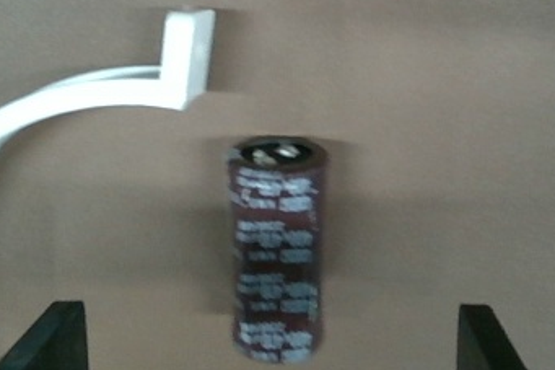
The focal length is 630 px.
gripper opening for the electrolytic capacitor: 2.4 centimeters
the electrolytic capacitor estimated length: 6.6 centimeters
